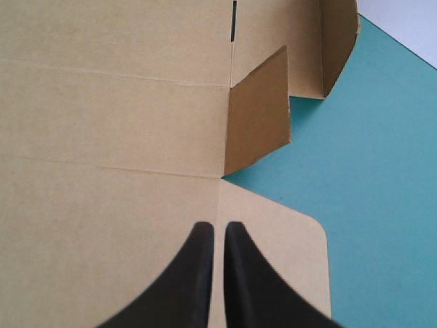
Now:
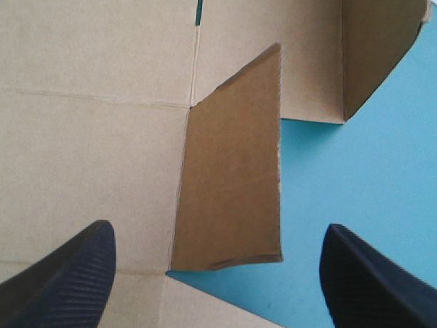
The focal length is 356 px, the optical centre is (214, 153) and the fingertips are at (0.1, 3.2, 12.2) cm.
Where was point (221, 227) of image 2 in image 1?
[256, 141]
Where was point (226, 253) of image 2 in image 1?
[260, 151]
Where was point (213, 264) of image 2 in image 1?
[252, 160]
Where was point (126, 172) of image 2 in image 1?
[194, 124]
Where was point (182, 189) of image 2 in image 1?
[228, 133]
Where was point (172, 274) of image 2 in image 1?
[225, 178]
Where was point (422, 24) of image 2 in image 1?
[356, 35]
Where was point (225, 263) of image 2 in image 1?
[259, 157]
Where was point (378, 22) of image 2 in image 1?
[339, 37]
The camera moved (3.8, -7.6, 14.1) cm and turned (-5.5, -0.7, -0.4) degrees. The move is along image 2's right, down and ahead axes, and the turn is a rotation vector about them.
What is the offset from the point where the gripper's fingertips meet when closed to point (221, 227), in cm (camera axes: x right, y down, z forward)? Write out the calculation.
Same point in image 1: (256, 141)
Lens distortion: small
Without the rotation = (256, 141) rotated by (5.5, 0.7, 0.4) degrees = (261, 107)
Shift in y = 107 − 227 = -120 px
Pixels from centre = 107 − 153 = -46 px
Depth = (focal length × move down − pixels from centre × move ahead) / shift = (356 × (-7.6) − (-46) × 14.1) / (-120) = (-2705.6 − (-648.6)) / (-120) = -2057 / (-120) = 17.1 cm
Right of the camera = (x − centre x) × depth / focal length = (221 − 214) × 17.1 / 356 = 0.3 cm
Down from the camera = (y − centre y) × depth / focal length = (227 − 153) × 17.1 / 356 = 3.6 cm
From the fingertips = (right, down, depth) − fingertips = (0.3, 3.6, 17.1) − (0.1, 3.2, 12.2) = (0.2, 0.4, 4.9) cm
Between the fingers? no
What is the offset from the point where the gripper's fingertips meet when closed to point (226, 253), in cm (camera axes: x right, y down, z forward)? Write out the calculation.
Same point in image 1: (260, 151)
Lens distortion: small
Without the rotation = (260, 151) rotated by (5.5, 0.7, 0.4) degrees = (265, 117)
Shift in y = 117 − 253 = -136 px
Pixels from centre = 117 − 153 = -36 px
Depth = (focal length × move down − pixels from centre × move ahead) / shift = (356 × (-7.6) − (-36) × 14.1) / (-136) = (-2705.6 − (-507.6)) / (-136) = -2198 / (-136) = 16.2 cm
Right of the camera = (x − centre x) × depth / focal length = (226 − 214) × 16.2 / 356 = 0.5 cm
Down from the camera = (y − centre y) × depth / focal length = (253 − 153) × 16.2 / 356 = 4.6 cm
From the fingertips = (right, down, depth) − fingertips = (0.5, 4.6, 16.2) − (0.1, 3.2, 12.2) = (0.4, 1.4, 4.0) cm
Between the fingers? no
